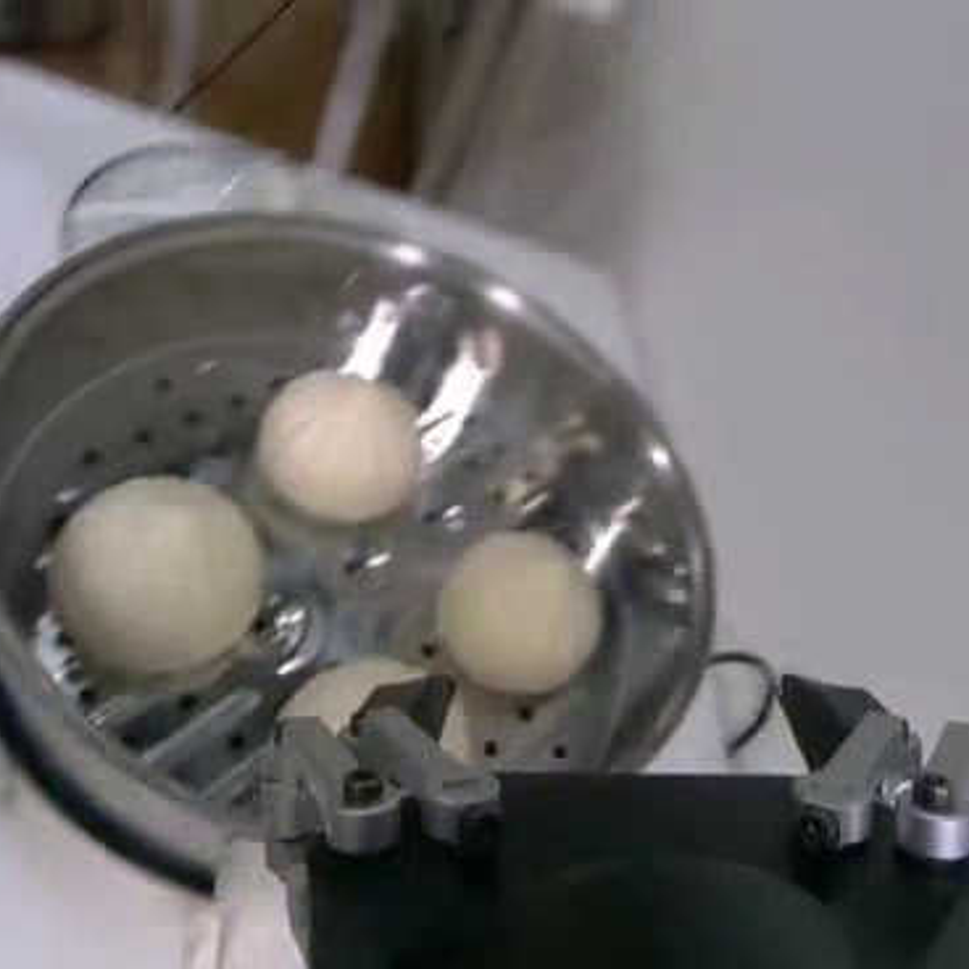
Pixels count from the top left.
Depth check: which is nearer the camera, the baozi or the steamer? The steamer is nearer.
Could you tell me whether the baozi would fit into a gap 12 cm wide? Yes
